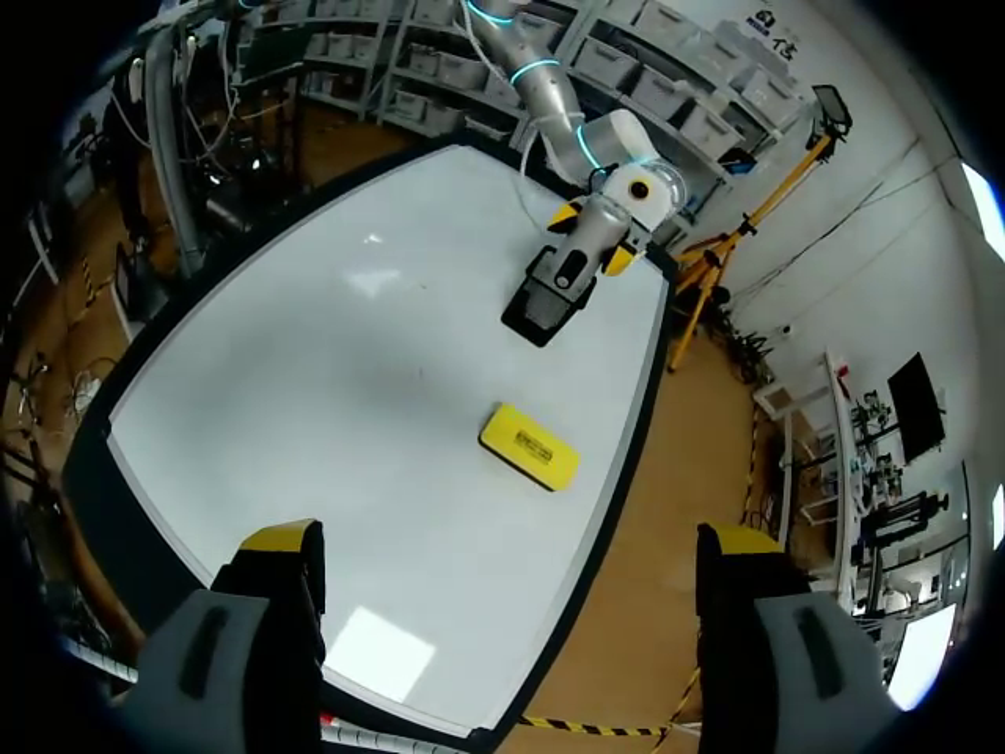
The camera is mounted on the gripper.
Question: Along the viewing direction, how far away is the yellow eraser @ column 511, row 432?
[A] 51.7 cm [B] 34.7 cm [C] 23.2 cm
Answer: [B] 34.7 cm

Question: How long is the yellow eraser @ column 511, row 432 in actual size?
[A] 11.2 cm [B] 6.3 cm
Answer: [A] 11.2 cm

